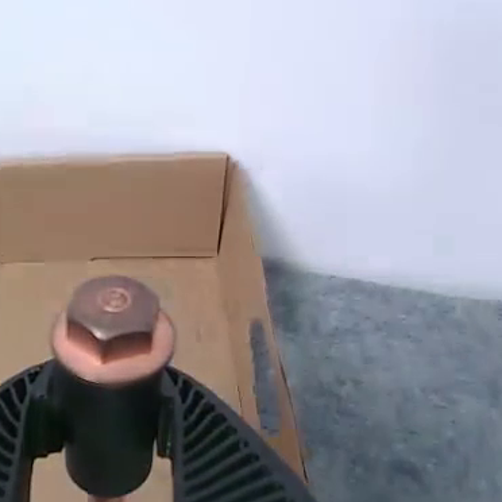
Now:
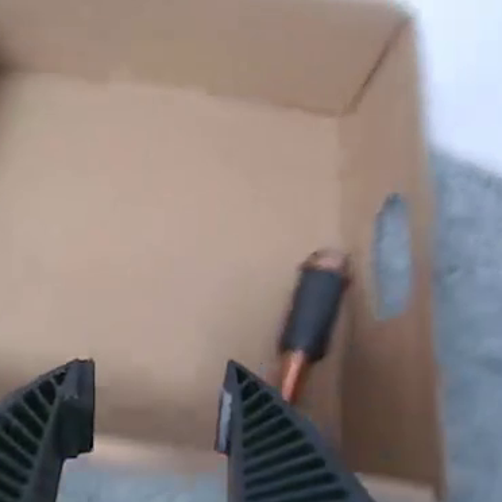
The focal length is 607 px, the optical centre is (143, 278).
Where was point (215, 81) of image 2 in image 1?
[95, 248]
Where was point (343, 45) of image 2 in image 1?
[191, 199]
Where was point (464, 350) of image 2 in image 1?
[373, 454]
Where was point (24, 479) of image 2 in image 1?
on the gripper
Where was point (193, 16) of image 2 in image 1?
[57, 198]
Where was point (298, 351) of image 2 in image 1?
hidden
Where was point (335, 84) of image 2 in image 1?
[199, 232]
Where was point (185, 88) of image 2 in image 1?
[71, 258]
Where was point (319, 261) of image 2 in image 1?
hidden
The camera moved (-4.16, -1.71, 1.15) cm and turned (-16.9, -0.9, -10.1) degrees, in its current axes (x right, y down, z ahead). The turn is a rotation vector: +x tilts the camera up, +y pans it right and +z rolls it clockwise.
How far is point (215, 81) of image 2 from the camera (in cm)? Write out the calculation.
Same point in image 1: (95, 248)
Lens distortion: small
With the camera's turn undone = (95, 248) rotated by (16.9, 0.9, 10.1) degrees = (125, 54)
Shift in x = 125 - 215 = -90 px
Pixels from centre = 125 - 143 = -18 px
Depth = (focal length * move right - pixels from centre * move ahead) / shift = (607 * (-4.16) - (-18) * 1.15) / (-90) = (-2525.12 - (-20.7)) / (-90) = -2504.42 / (-90) = 27.8 cm
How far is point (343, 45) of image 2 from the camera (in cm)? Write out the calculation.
Same point in image 1: (191, 199)
Lens distortion: small
With the camera's turn undone = (191, 199) rotated by (16.9, 0.9, 10.1) degrees = (236, 16)
Shift in x = 236 - 343 = -107 px
Pixels from centre = 236 - 143 = 93 px
Depth = (focal length * move right - pixels from centre * move ahead) / shift = (607 * (-4.16) - 93 * 1.15) / (-107) = (-2525.12 - 106.95) / (-107) = -2632.07 / (-107) = 24.6 cm
